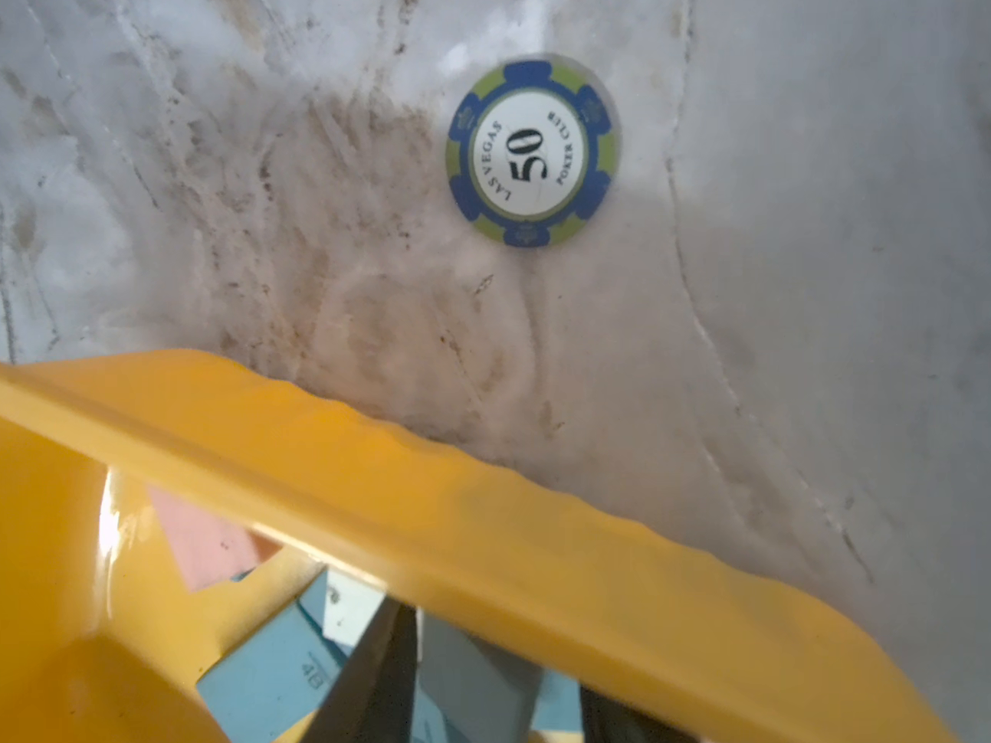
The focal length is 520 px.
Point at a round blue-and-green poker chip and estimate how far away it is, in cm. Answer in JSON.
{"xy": [533, 132], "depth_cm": 12.0}
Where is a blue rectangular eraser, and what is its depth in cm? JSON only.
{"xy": [267, 685], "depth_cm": 13.9}
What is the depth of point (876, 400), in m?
0.112
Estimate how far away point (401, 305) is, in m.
0.134
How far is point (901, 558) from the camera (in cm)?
11.5
